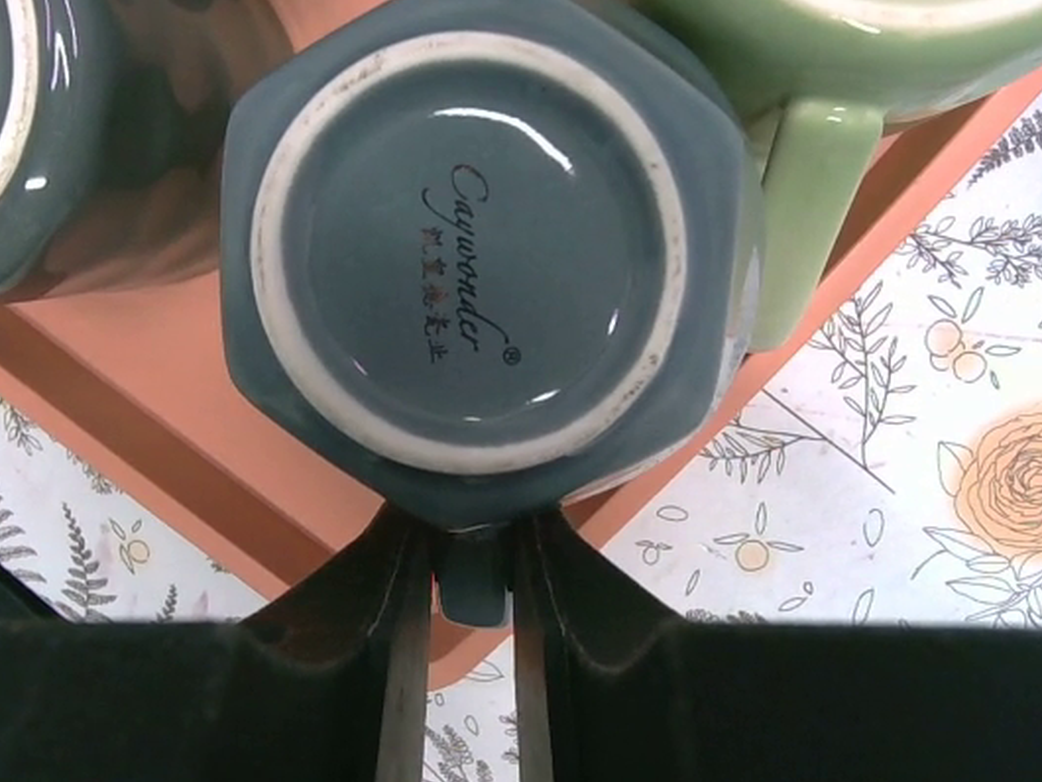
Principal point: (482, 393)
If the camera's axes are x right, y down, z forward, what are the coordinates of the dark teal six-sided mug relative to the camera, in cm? (-0.1, -1.8, 8.3)
